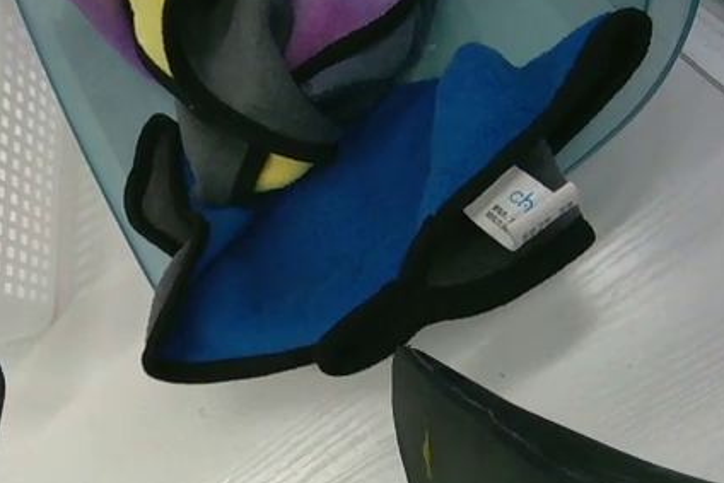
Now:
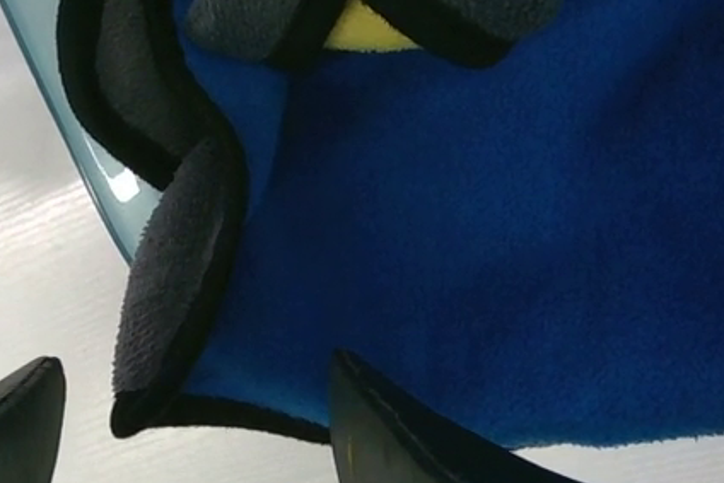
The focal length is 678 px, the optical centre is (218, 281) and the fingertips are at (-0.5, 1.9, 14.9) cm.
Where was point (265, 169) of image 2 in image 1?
[226, 236]
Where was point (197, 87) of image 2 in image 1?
[191, 209]
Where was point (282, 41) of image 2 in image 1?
[234, 187]
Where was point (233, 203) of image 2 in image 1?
[196, 242]
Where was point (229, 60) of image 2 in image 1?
[216, 207]
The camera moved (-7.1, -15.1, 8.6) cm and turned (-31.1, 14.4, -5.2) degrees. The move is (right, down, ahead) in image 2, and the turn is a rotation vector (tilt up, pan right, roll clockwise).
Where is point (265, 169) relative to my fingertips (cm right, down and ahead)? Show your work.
In image 1: (226, 236)
Lens distortion: small
Corrected for the turn = (226, 236) rotated by (31.1, -14.4, 5.2) degrees = (55, -211)
Disparity in y = -211 − 169 = -380 px
Pixels from centre = -211 − 281 = -492 px
Depth = (focal length × move down − pixels from centre × move ahead) / disparity = (678 × (-15.1) − (-492) × 8.6) / (-380) = (-10237.8 − (-4231.2)) / (-380) = -6006.6 / (-380) = 15.8 cm
Right of the camera = (x − centre x) × depth / focal length = (265 − 218) × 15.8 / 678 = 1.1 cm
Down from the camera = (y − centre y) × depth / focal length = (169 − 281) × 15.8 / 678 = -2.6 cm
Offset = (right, down, depth) − fingertips = (1.1, -2.6, 15.8) − (-0.5, 1.9, 14.9) = (1.6, -4.5, 0.9) cm
Is that point where the fingertips would close? no
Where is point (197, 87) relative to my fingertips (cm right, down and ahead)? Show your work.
In image 1: (191, 209)
Lens distortion: small
Corrected for the turn = (191, 209) rotated by (31.1, -14.4, 5.2) degrees = (9, -263)
Disparity in y = -263 − 87 = -350 px
Pixels from centre = -263 − 281 = -544 px
Depth = (focal length × move down − pixels from centre × move ahead) / disparity = (678 × (-15.1) − (-544) × 8.6) / (-350) = (-10237.8 − (-4678.4)) / (-350) = -5559.4 / (-350) = 15.9 cm
Right of the camera = (x − centre x) × depth / focal length = (197 − 218) × 15.9 / 678 = -0.5 cm
Down from the camera = (y − centre y) × depth / focal length = (87 − 281) × 15.9 / 678 = -4.5 cm
Offset = (right, down, depth) − fingertips = (-0.5, -4.5, 15.9) − (-0.5, 1.9, 14.9) = (0.0, -6.4, 1.0) cm
Is that point where the fingertips would close? no
